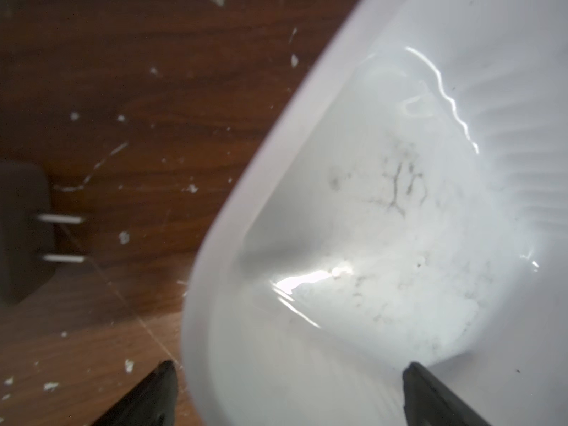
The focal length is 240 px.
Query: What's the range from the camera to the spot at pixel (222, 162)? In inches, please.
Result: 4.0 inches.
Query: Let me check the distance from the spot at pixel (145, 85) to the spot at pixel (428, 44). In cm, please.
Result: 11.8 centimeters.
